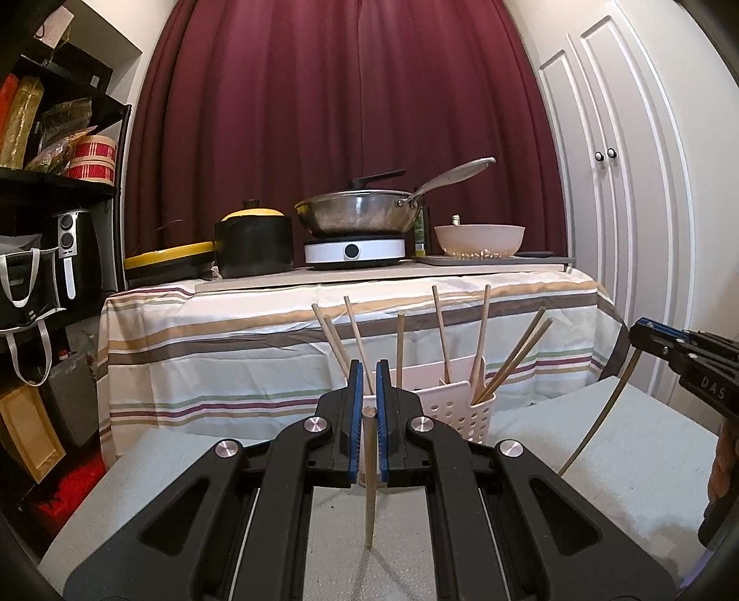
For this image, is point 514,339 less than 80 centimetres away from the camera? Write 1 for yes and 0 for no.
1
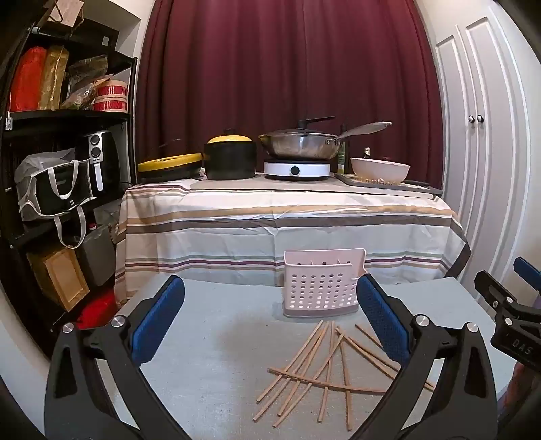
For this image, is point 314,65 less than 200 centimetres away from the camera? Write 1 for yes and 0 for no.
1
